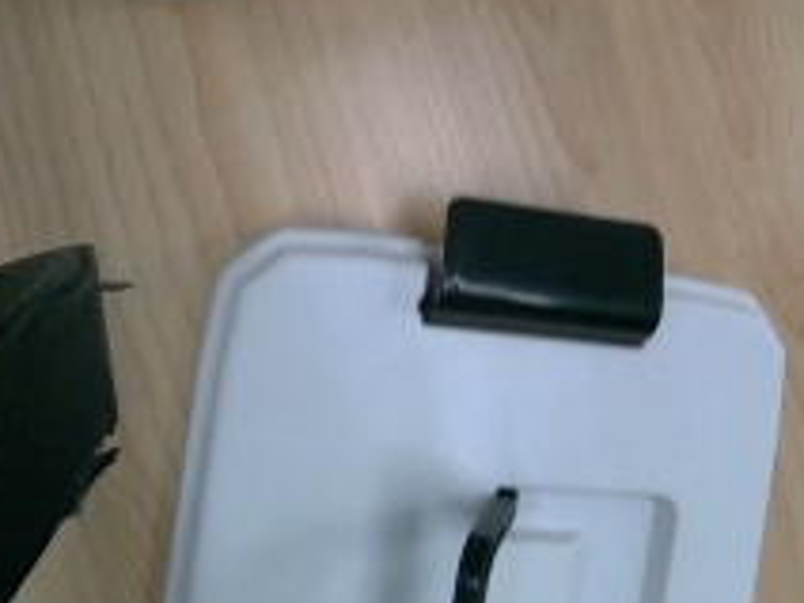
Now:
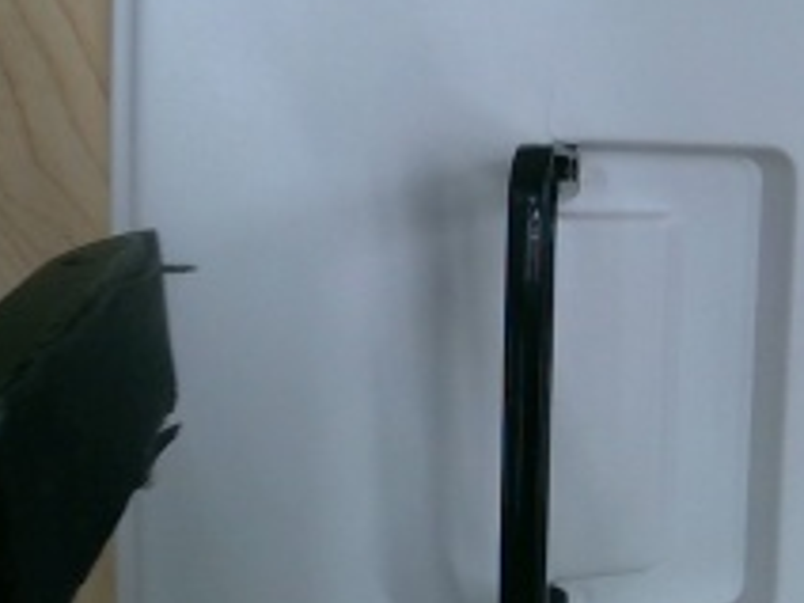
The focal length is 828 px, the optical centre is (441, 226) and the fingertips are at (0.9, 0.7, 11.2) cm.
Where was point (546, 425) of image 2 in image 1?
out of view
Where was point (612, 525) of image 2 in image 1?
out of view
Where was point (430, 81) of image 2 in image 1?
[415, 439]
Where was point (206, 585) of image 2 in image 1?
out of view
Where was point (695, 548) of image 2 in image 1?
out of view
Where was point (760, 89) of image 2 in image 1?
[658, 453]
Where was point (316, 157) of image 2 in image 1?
[325, 491]
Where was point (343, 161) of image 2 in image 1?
[344, 494]
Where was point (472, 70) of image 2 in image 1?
[447, 432]
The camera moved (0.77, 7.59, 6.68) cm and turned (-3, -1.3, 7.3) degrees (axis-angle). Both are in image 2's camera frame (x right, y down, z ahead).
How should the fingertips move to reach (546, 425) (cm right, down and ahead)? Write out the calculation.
Same point in image 1: out of view, so can't triangulate
Estimated depth ≈ 13.5 cm
Right of the camera = (x − centre x) × depth / focal length = (546 − 441) × 13.5 / 828 = 1.7 cm
Down from the camera = (y − centre y) × depth / focal length = (425 − 226) × 13.5 / 828 = 3.2 cm
From the fingertips = (right, down, depth) − fingertips = (1.7, 3.2, 13.5) − (0.9, 0.7, 11.2) = (0.8, 2.5, 2.3) cm
Would closing now pinch that exact spot? no
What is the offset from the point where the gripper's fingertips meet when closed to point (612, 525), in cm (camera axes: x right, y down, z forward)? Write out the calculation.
Same point in image 1: out of view, so can't triangulate
Estimated depth ≈ 18.5 cm
Right of the camera = (x − centre x) × depth / focal length = (612 − 441) × 18.5 / 828 = 3.8 cm
Down from the camera = (y − centre y) × depth / focal length = (525 − 226) × 18.5 / 828 = 6.7 cm
From the fingertips = (right, down, depth) − fingertips = (3.8, 6.7, 18.5) − (0.9, 0.7, 11.2) = (2.9, 6.0, 7.3) cm
Would closing now pinch that exact spot? no
